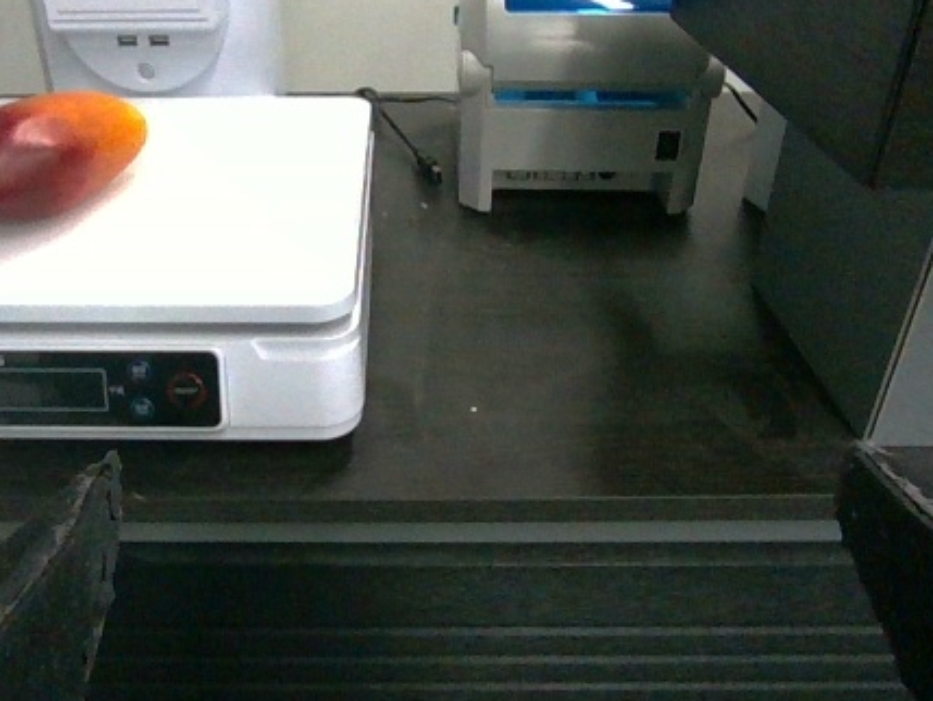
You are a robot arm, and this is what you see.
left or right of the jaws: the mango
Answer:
Left
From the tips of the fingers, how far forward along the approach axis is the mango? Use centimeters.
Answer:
31.6 cm
